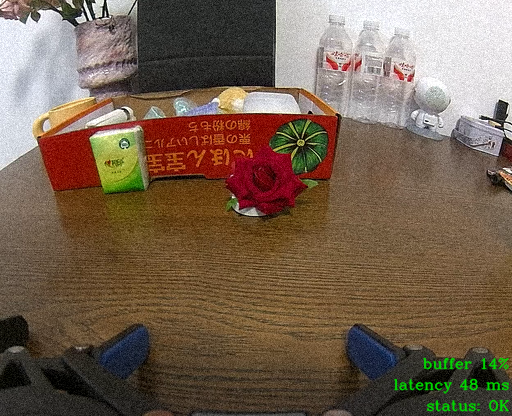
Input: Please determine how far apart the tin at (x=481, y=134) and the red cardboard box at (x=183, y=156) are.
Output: Around 63.2 centimetres, point to point.
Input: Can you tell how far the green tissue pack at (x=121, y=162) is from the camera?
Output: Approximately 27.5 centimetres.
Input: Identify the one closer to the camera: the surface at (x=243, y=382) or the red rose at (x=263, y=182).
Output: The surface at (x=243, y=382) is closer.
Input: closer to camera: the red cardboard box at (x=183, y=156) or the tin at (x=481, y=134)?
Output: The red cardboard box is closest.
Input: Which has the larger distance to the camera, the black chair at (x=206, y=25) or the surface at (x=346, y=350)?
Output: The black chair at (x=206, y=25), it's more distant.
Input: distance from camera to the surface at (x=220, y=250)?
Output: It's 21.4 centimetres away.
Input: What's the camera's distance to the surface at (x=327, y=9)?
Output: About 52.5 centimetres.
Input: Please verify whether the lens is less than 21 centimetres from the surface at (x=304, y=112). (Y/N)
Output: N
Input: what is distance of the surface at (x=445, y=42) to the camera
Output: Maybe 51.7 centimetres.
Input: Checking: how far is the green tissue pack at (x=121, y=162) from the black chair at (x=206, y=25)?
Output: Estimated: 34.3 centimetres.
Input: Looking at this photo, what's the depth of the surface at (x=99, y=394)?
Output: 5.5 centimetres or so.
